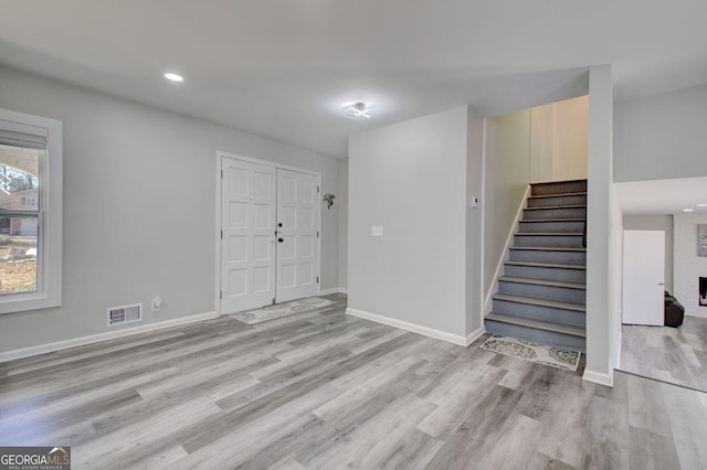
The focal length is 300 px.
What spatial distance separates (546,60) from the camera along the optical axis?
92.8 inches

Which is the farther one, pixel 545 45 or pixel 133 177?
pixel 133 177

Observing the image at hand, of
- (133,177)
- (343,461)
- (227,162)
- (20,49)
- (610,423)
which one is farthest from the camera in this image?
(227,162)

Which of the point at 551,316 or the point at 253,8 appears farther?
the point at 551,316

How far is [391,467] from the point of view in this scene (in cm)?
153

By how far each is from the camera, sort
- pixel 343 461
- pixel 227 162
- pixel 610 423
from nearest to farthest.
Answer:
pixel 343 461 → pixel 610 423 → pixel 227 162

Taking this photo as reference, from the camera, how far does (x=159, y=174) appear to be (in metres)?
3.48

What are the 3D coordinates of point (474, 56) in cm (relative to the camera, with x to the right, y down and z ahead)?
(93, -138, 233)

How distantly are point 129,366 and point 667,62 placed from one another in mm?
5011

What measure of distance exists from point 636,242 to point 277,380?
7403mm

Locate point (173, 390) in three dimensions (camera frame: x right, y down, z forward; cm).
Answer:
(-133, 115, 222)

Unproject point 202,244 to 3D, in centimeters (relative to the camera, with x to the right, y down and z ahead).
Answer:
(-193, 12, 385)

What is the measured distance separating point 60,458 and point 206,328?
6.69 feet

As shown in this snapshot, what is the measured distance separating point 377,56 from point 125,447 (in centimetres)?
300

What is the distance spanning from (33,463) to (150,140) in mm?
2994

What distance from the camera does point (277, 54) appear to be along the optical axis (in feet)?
7.63

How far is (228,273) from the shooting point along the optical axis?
4105 millimetres

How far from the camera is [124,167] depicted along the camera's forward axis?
3.22m

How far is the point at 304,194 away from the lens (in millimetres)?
5102

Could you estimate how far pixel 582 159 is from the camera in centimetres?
591

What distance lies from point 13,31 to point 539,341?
5181mm

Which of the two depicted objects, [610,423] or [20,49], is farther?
[20,49]

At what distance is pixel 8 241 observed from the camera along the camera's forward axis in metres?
2.64
